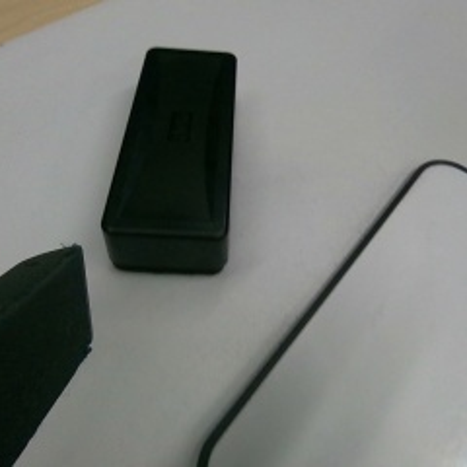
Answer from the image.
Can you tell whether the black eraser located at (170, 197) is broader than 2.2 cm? Yes
